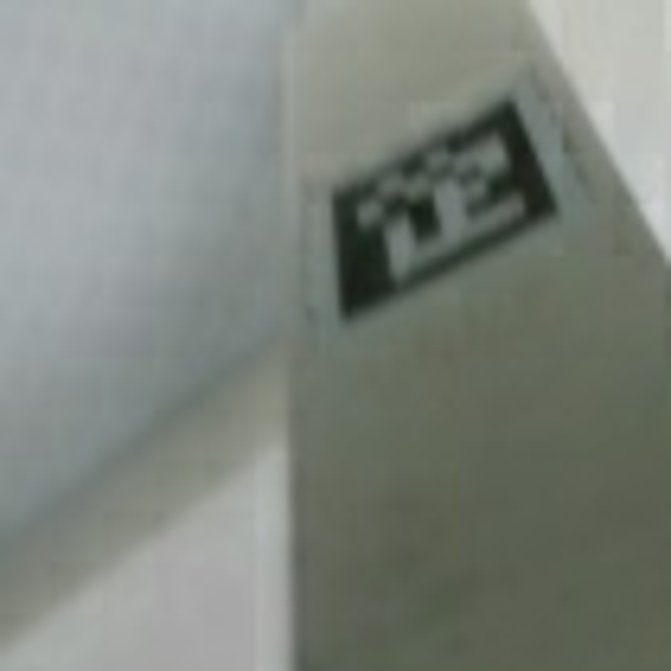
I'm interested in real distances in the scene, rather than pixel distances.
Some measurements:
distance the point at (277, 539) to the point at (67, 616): 37 millimeters.
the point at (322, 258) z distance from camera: 103 millimeters.
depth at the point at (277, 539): 174 millimeters.
